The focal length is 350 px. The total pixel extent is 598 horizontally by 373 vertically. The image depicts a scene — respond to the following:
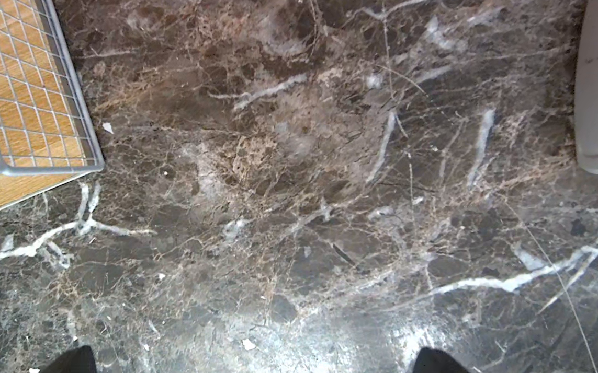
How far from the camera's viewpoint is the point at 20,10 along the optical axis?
19.5 cm

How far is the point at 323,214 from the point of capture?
22.1cm

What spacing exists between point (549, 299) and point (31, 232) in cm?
32.4

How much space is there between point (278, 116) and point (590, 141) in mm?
166

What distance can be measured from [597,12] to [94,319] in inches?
13.25

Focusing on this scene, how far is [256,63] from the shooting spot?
0.702 ft

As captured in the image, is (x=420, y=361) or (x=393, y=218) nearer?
(x=420, y=361)

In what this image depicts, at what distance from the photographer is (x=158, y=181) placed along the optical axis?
218 millimetres

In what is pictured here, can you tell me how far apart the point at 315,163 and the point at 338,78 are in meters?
0.050

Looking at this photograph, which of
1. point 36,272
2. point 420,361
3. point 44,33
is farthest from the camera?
point 36,272

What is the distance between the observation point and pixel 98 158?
8.28 inches

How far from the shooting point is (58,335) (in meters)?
0.223

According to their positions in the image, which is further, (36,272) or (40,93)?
(36,272)

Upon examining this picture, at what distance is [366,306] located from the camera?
8.88 inches

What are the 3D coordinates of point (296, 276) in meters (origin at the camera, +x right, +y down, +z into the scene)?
(-0.003, 0.051, 0.224)

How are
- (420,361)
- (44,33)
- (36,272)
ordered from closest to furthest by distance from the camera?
(420,361)
(44,33)
(36,272)

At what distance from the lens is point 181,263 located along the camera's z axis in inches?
8.73

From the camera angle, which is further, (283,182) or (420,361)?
(283,182)

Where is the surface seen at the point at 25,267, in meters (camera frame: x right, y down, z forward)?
(-0.187, 0.052, 0.219)

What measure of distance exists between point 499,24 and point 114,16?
23.4cm

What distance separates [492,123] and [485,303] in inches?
3.86

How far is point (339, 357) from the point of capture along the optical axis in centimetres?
22.7

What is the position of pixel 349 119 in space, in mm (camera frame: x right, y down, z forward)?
(29, -38, 218)
